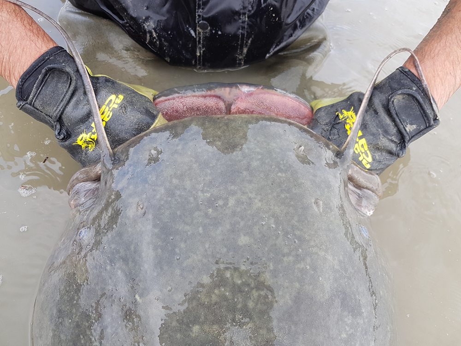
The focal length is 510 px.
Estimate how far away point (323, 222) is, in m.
0.414
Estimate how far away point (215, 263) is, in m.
0.392
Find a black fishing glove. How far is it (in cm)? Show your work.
Location: (73, 106)
Edges: (19, 81), (157, 124)
Span in pixels = √((157 − 19)² + (124 − 81)²) = 145 px
Real span ≈ 15.5 cm
Depth = focal length × real span / span in pixels = 510 × 15.5 / 145 = 54.5 cm
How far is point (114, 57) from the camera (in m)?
0.750
